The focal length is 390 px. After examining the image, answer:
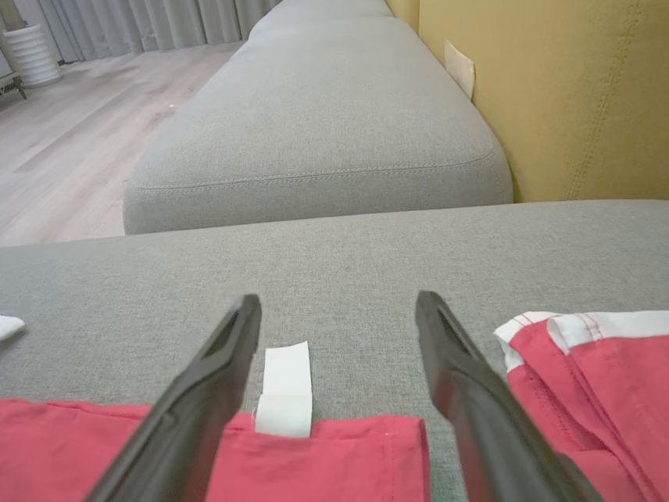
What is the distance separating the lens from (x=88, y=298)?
0.918ft

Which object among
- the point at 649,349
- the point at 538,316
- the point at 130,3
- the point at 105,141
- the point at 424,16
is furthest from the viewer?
the point at 130,3

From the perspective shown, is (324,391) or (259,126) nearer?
(324,391)

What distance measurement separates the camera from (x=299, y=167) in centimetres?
51.6

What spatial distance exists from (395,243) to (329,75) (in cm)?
54.9

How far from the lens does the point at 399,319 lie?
0.767 feet

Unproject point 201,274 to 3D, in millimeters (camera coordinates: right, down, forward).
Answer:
(-102, 18, 293)

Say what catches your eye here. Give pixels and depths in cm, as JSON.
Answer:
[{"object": "white tag", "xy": [284, 388], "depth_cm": 19.8}]

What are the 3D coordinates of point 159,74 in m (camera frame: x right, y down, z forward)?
(-1.172, -1.183, 2.625)

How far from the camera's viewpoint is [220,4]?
10.418ft

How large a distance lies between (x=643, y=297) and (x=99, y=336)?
34.8cm

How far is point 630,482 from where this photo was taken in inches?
5.24

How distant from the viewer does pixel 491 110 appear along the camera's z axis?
0.643 metres

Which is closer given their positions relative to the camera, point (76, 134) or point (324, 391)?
point (324, 391)

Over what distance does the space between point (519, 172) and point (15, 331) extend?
582 mm

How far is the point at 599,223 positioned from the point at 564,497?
13.03 inches

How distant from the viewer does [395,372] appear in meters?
0.202

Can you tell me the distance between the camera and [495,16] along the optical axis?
0.621 m
